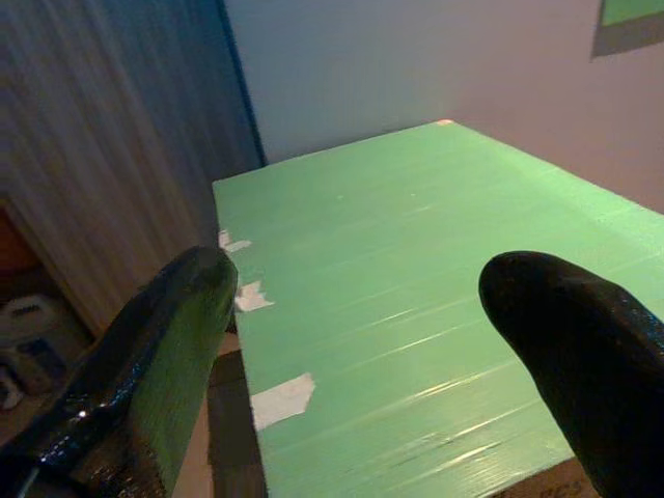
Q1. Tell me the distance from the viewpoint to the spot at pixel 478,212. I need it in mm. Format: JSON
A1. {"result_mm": 494}

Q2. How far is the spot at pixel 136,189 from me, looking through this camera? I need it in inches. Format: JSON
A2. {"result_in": 34.0}

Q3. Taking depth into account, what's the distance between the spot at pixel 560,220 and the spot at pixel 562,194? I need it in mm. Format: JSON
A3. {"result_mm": 61}

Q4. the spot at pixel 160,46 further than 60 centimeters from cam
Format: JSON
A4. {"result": true}

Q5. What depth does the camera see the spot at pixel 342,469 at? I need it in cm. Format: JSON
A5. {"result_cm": 26.5}

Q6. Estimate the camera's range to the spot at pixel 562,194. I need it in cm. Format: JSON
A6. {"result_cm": 49.7}

